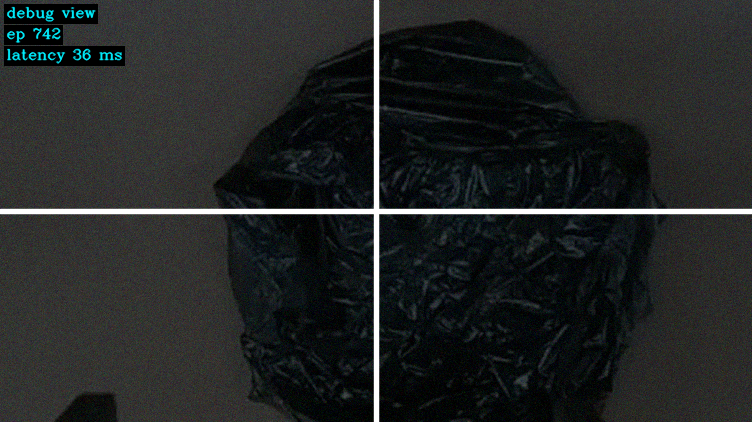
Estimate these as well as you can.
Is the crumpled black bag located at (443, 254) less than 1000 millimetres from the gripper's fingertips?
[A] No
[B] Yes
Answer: [B]
